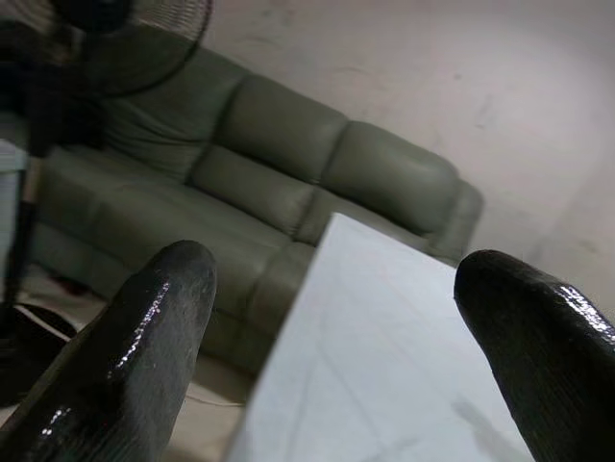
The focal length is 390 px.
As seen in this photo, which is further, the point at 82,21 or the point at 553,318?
the point at 82,21

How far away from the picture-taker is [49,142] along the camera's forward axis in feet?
2.73

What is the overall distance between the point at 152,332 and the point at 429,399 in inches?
13.29

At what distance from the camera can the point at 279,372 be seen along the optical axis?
28.8 cm

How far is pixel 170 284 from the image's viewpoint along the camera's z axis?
7.3cm

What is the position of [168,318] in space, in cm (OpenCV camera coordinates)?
(-2.5, 1.6, 6.9)

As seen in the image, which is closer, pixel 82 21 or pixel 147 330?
pixel 147 330

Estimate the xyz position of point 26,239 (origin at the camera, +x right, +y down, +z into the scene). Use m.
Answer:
(-0.654, 0.021, 0.882)

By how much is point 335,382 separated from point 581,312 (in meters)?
0.26

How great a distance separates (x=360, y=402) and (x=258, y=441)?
0.337ft

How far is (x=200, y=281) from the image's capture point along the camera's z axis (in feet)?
0.29

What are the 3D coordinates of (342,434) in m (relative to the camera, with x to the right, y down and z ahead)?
(0.020, 0.136, 0.258)

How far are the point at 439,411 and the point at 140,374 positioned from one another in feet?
1.10

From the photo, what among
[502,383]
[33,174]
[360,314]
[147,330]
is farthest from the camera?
[33,174]

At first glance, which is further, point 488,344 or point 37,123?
point 37,123

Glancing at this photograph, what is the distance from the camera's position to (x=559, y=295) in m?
0.07

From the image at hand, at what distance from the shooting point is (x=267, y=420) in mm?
241

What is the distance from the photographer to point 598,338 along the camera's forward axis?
62mm

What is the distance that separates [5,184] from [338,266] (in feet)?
3.21

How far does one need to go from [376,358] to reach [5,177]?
1.11m

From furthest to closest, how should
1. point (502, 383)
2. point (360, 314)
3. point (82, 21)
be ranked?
point (82, 21) > point (360, 314) > point (502, 383)

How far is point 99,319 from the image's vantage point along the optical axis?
65mm

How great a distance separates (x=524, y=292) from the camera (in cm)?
7.7
